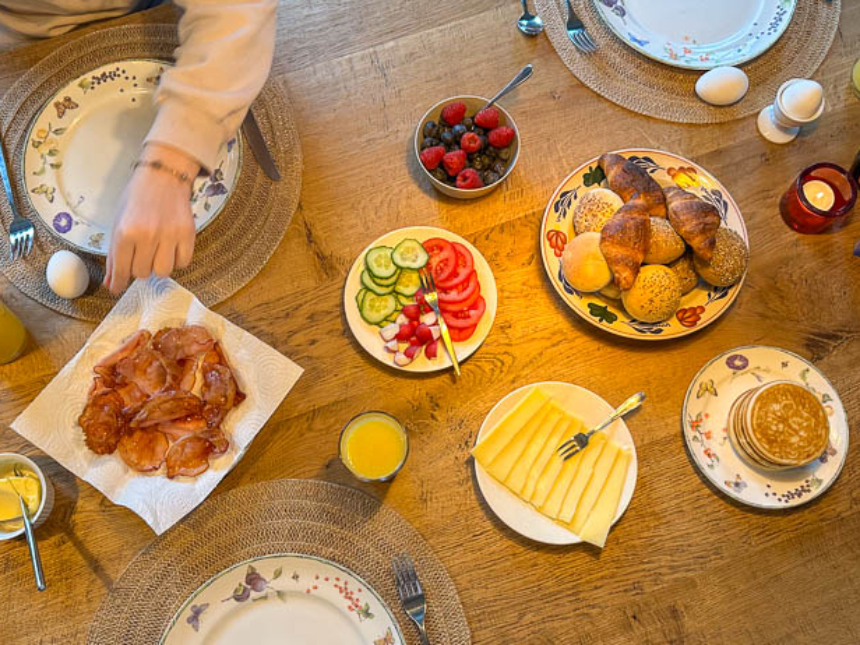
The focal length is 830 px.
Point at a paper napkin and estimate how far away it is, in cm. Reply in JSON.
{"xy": [112, 471], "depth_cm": 88.9}
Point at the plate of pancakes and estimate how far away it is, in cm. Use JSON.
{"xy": [765, 427], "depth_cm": 89.5}
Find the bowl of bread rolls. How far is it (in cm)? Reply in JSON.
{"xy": [644, 243], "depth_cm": 93.0}
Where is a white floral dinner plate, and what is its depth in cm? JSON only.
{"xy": [105, 152], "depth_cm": 101.2}
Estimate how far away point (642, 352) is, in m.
0.970
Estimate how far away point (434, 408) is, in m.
0.948
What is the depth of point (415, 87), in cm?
106.3
